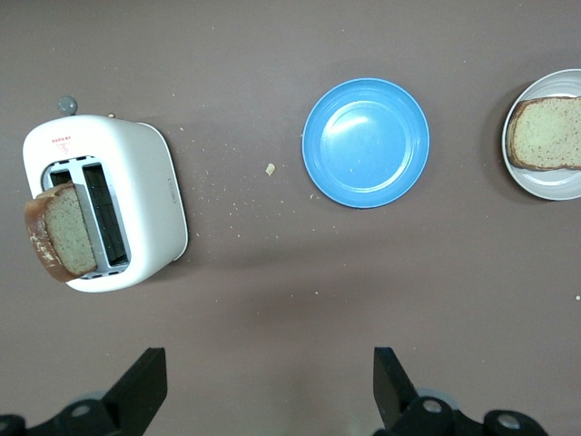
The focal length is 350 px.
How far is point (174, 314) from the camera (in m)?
0.628
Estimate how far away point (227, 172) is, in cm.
58.3
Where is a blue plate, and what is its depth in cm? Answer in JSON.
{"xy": [366, 135], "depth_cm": 56.2}
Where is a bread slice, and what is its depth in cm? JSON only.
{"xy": [53, 217], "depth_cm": 38.1}
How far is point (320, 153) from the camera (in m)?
0.565
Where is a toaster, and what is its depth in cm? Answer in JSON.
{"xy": [115, 159], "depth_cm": 42.3}
